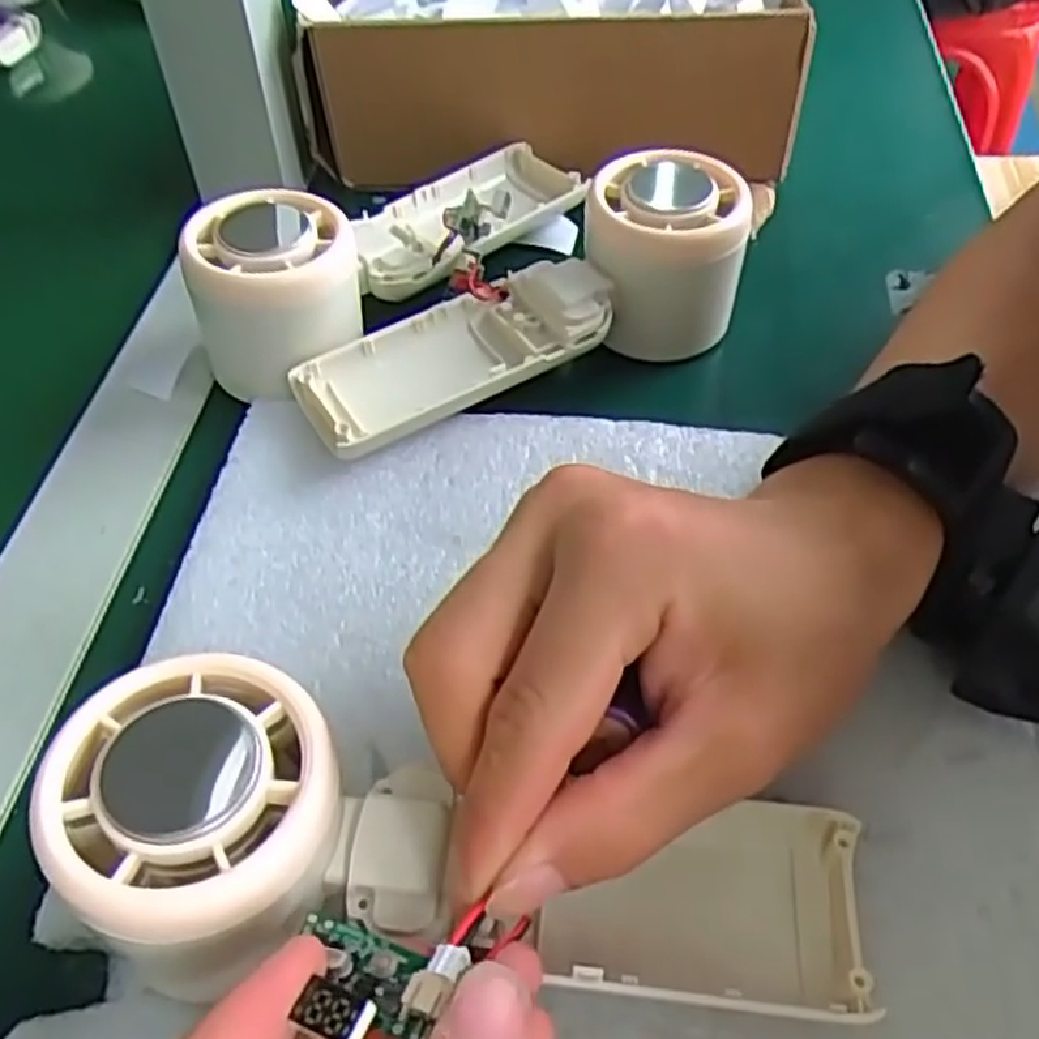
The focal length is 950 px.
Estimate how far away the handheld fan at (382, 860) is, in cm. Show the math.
Endpoints: (32, 794), (884, 1012)
Actual size ≈ 17.3 cm
Apparent size = sqrt((884 - 32)^2 + (1012 - 794)^2) = 879 px
Distance from the camera = focal length * actual size / apparent size = 950 * 17.3 / 879 = 18.7 cm
